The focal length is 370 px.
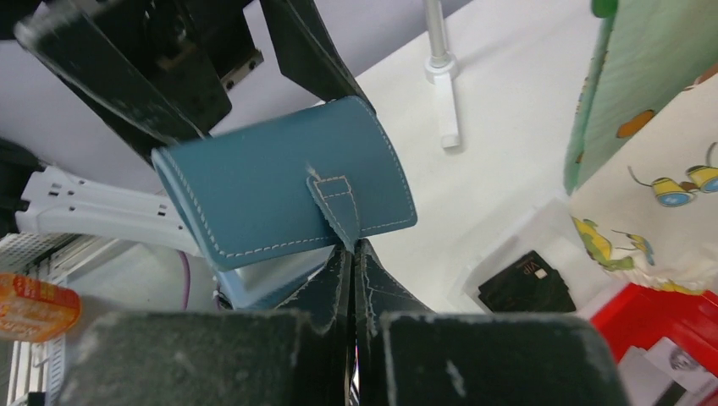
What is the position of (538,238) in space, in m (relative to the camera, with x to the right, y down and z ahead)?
(0.238, 0.044, 0.477)

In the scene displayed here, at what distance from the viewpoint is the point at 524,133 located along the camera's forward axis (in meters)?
0.557

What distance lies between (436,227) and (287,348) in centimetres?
51.4

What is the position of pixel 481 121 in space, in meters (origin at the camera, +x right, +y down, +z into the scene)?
(0.201, -0.135, 0.592)

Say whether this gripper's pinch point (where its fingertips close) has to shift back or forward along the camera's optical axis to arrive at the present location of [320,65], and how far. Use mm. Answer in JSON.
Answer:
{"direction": "forward", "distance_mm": 56}

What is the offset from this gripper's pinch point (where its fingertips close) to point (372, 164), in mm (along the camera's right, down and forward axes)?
(8, -34, 12)

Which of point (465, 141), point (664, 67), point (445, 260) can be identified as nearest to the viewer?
point (664, 67)

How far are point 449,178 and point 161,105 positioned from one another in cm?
46.8

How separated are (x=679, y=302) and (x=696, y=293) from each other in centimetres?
10.0

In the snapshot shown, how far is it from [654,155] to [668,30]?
9.1cm

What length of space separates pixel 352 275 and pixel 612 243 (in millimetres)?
287

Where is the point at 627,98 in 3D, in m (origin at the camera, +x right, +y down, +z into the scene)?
(0.212, -0.083, 0.285)

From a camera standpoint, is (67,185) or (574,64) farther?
(574,64)

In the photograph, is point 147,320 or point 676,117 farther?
point 676,117

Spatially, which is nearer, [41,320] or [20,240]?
[41,320]

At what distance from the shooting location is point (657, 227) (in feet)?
0.821

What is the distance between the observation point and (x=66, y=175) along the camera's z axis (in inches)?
15.69

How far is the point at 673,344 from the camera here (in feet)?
1.239

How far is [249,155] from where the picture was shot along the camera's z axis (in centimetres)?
14.3

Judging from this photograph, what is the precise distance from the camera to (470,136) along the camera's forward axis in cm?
58.6

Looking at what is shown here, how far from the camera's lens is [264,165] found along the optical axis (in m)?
0.143

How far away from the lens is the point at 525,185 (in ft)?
1.698

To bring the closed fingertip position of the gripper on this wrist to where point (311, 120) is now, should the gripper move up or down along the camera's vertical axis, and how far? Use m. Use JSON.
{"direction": "up", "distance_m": 0.054}

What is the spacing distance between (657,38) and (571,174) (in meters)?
0.165

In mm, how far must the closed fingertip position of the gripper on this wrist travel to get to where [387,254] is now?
399

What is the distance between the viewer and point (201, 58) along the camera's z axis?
0.188 m

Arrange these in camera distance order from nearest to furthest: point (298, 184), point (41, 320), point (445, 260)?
point (298, 184), point (445, 260), point (41, 320)
